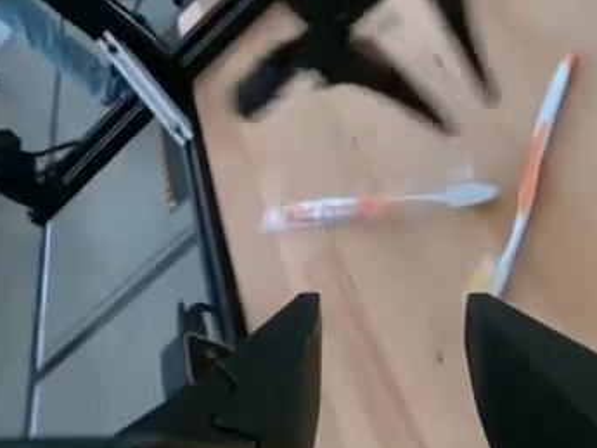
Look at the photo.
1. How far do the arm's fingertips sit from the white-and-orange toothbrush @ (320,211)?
0.325 m
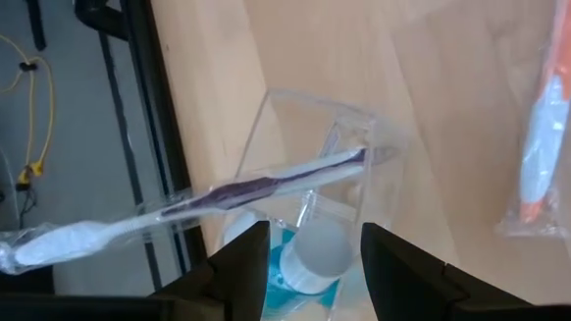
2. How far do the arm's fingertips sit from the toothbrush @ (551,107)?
0.140 m
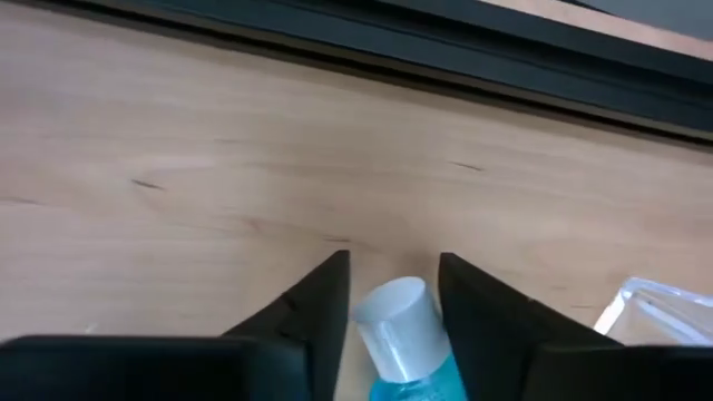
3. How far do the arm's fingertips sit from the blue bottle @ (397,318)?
0.018 m
